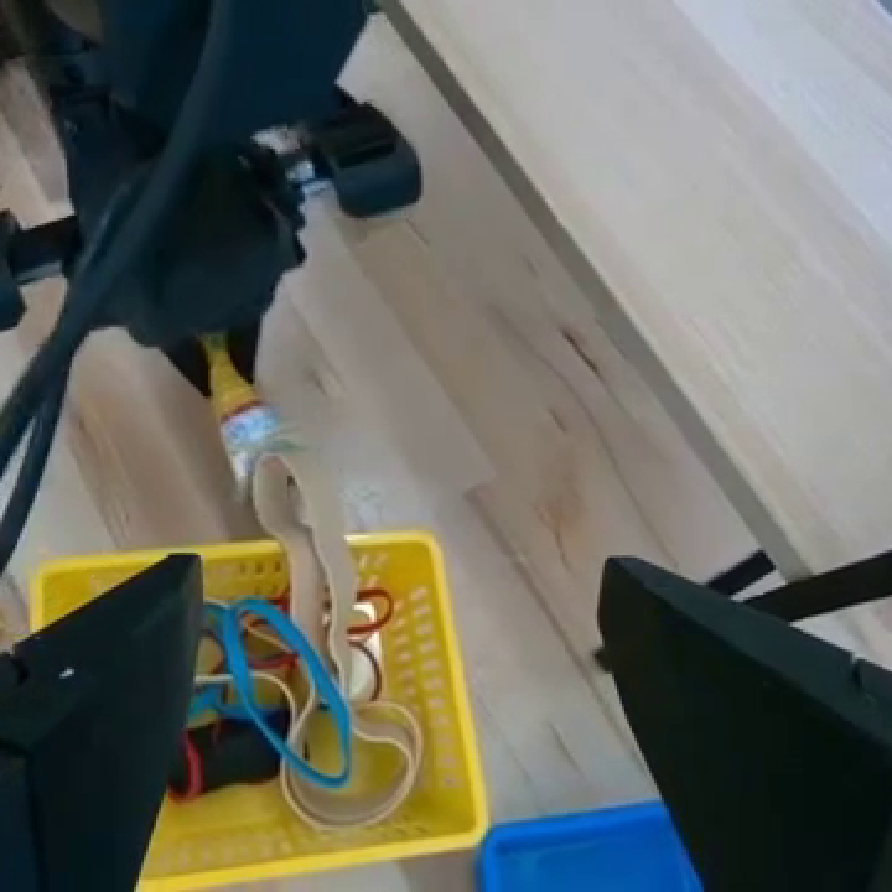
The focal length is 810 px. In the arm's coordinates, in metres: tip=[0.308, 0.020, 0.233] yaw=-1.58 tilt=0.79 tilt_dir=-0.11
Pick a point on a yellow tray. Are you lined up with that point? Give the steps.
Yellow tray: pixel (231, 838)
Where the gripper would land if lowered straight down: (294, 730)
Gap right in the picture ≈ -0.022 m
Gap up in the picture ≈ -0.037 m
Picture right, in the arm's axes = (cos(yaw), sin(yaw)) = (cos(-1.58), sin(-1.58)) = (-0.009, -1.000)
Picture up, in the arm's axes = (-sin(yaw), cos(yaw)) = (1.000, -0.009)
Move = gap right · picture right + gap up · picture up = -0.022 · (-0.009, -1.000) + (-0.037) · (1.000, -0.009) = (-0.037, 0.022) m
New position = tip + move = (0.308, 0.020) + (-0.037, 0.022) = (0.271, 0.042) m
Length of the move = √((-0.037)² + 0.022²) = 0.043 m
Lined up (within 0.02 m)? 0.043 ≥ 0.02, so no
